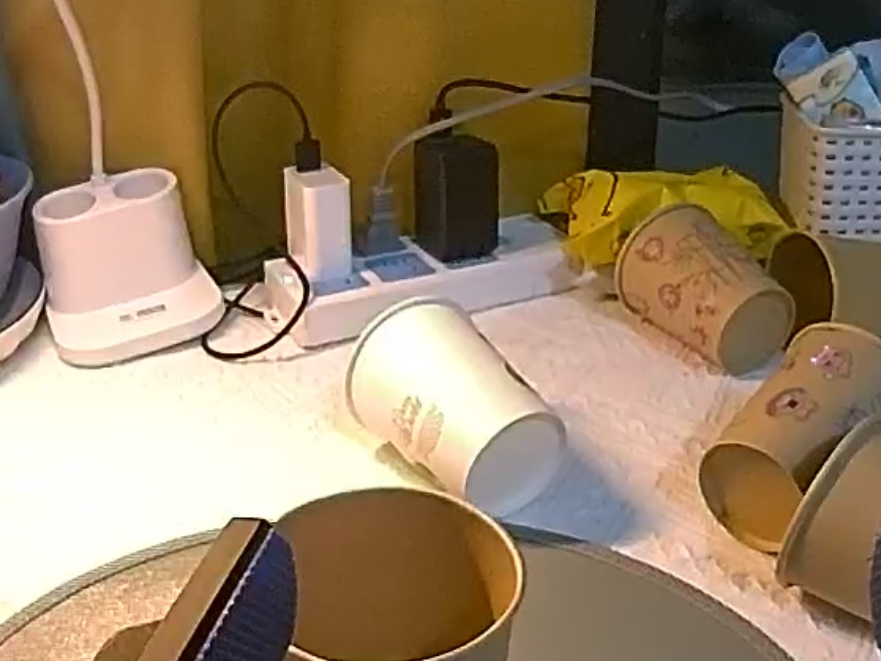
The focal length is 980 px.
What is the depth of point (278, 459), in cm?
42.2
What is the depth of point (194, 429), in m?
0.438
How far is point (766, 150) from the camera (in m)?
0.662
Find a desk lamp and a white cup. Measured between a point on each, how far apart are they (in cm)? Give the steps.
Desk lamp: pixel (125, 286), depth ≈ 51.9 cm
White cup: pixel (423, 385), depth ≈ 38.8 cm
Gap in the image plane ≈ 20.3 cm
Depth gap = 51.9 - 38.8 = 13.1 cm
Straight-line distance = √(gap in the image plane² + depth gap²) = √(20.3² + 13.1²) = 24.2 cm
